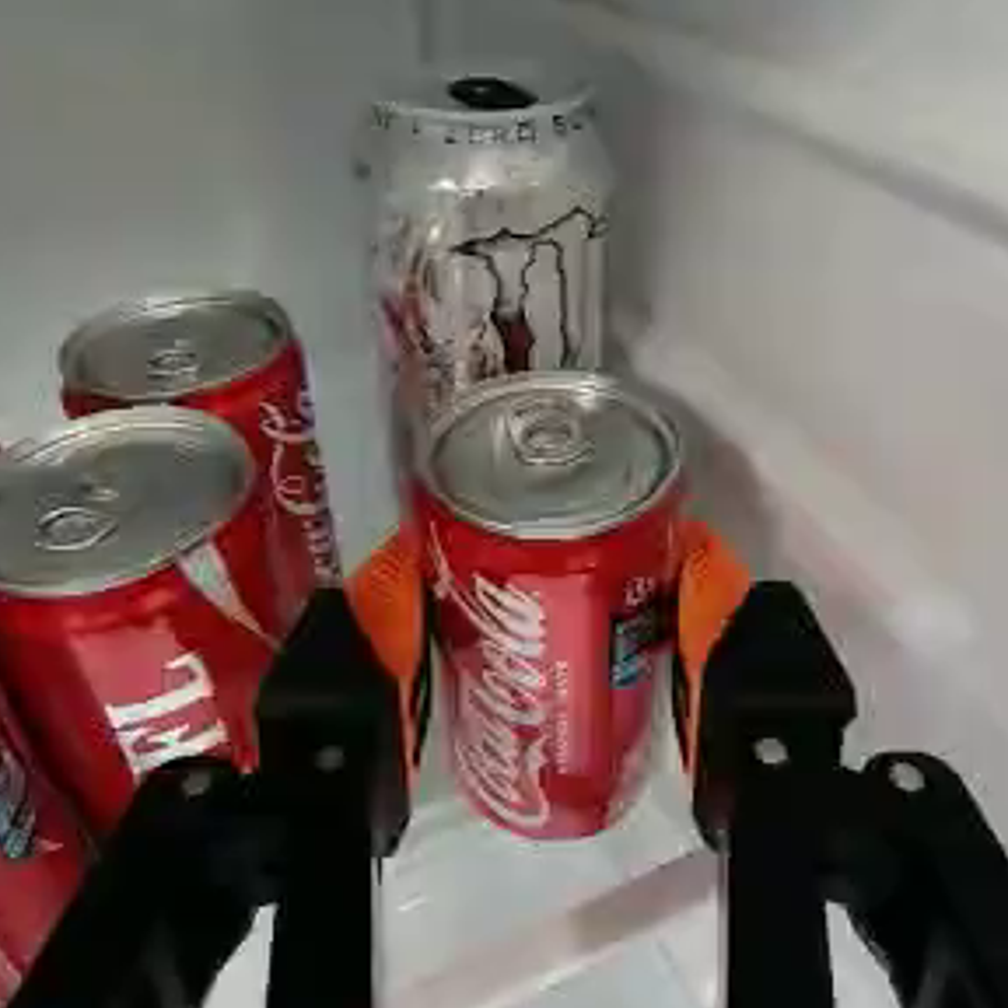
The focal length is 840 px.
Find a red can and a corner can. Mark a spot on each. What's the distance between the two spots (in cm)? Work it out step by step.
Red can: pixel (519, 691), depth ≈ 15.6 cm
Corner can: pixel (495, 260), depth ≈ 19.4 cm
Offset in the image plane ≈ 8.8 cm
Depth offset = 19.4 - 15.6 = 3.8 cm
Distance = √(offset in the image plane² + depth offset²) = √(8.8² + 3.8²) = 9.6 cm
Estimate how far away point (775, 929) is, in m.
0.10
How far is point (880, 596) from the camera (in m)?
0.18
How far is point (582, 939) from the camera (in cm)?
18.5
